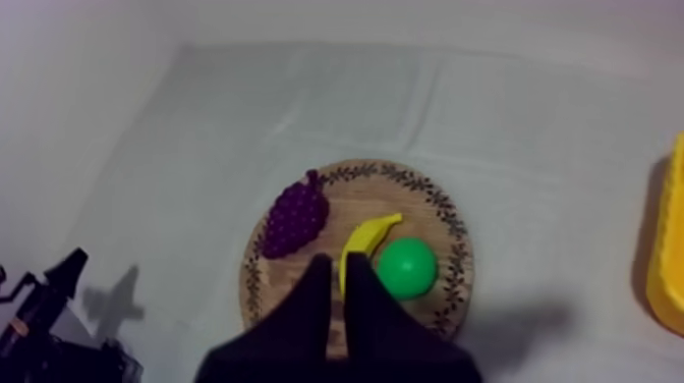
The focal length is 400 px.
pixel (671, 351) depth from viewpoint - 12 inches.
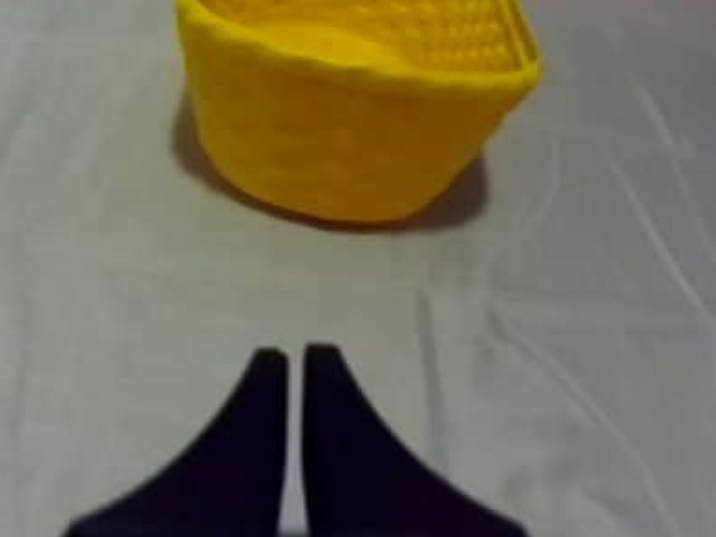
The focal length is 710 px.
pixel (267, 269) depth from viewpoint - 13 inches.
